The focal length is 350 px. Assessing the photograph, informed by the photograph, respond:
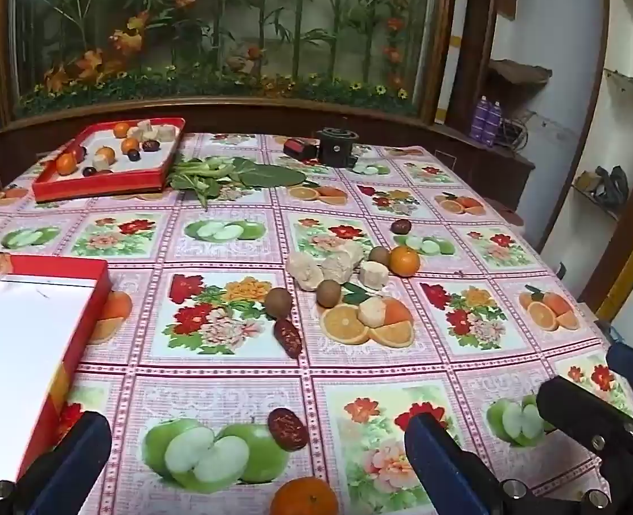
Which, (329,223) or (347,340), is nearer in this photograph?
(347,340)

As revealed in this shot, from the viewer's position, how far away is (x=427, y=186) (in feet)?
1.955

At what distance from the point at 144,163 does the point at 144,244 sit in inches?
9.47

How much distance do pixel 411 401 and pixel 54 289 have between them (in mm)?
313

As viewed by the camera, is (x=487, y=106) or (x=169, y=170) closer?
(x=169, y=170)

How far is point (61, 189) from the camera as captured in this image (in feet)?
1.258

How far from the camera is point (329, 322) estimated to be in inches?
11.16

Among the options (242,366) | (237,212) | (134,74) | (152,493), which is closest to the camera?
(152,493)

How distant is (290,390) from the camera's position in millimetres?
220

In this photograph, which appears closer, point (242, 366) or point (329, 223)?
point (242, 366)

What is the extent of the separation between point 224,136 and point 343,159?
0.242 m

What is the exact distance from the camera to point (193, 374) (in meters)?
0.216

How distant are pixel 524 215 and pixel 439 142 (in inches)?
24.97

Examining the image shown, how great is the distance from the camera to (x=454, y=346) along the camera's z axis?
0.943ft

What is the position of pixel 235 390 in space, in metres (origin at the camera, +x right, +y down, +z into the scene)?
(-0.052, 0.086, 0.212)

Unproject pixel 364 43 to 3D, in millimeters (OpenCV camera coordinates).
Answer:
(238, -921, 1302)

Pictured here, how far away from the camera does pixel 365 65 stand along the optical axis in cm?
135.4

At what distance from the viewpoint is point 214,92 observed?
1227mm

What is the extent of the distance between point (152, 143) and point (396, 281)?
0.460 meters

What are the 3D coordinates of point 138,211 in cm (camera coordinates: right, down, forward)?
(-21.4, -6.2, 38.9)

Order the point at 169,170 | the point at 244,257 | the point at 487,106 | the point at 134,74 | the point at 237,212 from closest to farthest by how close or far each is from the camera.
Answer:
the point at 244,257, the point at 237,212, the point at 169,170, the point at 134,74, the point at 487,106

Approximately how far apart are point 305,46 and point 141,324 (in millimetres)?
1373

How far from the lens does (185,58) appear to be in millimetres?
1150
